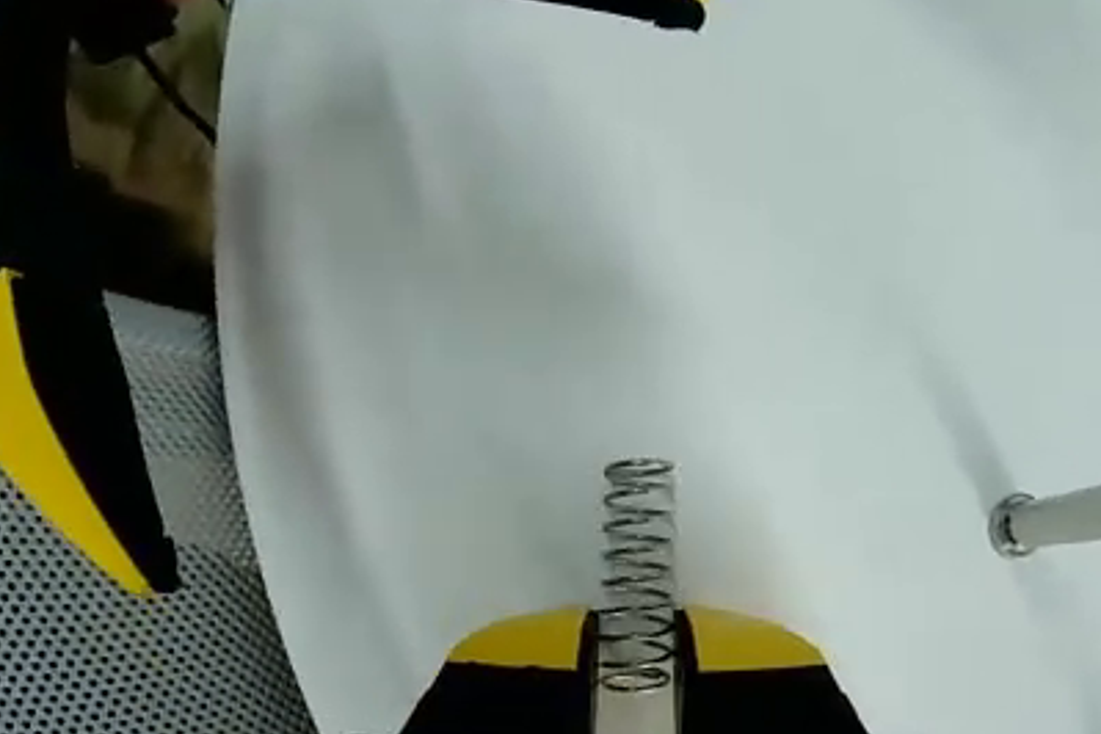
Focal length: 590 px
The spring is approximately 0.6 inches in width.
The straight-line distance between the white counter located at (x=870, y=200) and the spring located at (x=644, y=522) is 4.4 inches.
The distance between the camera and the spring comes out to 5.1 inches.
